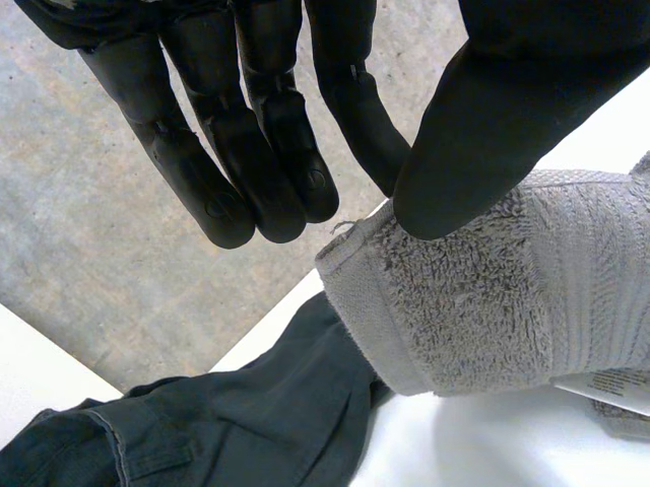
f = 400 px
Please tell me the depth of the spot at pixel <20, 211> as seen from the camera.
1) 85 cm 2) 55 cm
2
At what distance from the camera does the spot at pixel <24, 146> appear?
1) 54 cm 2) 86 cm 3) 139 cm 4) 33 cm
1
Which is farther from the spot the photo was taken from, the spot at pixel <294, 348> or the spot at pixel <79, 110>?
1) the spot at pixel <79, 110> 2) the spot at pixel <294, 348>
1
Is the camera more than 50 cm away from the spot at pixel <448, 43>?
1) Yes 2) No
1
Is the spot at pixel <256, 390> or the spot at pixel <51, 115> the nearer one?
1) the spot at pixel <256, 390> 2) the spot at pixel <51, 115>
1
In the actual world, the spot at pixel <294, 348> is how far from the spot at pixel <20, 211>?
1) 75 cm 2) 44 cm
2
